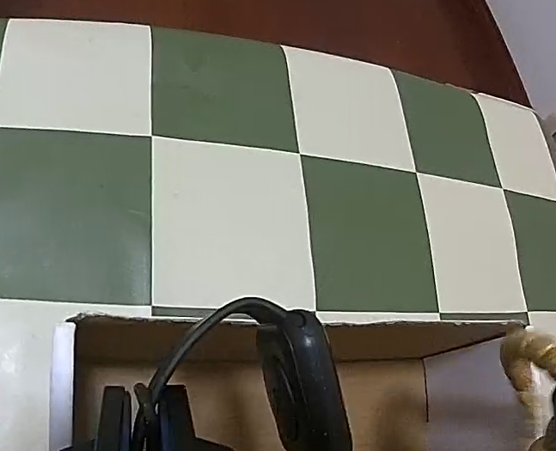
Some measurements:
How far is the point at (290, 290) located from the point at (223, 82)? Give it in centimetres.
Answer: 11.2
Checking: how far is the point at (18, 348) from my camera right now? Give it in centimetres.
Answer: 18.3
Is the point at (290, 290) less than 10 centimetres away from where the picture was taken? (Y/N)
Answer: N
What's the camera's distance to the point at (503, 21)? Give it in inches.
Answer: 44.0
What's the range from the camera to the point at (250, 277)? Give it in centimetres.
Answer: 23.5
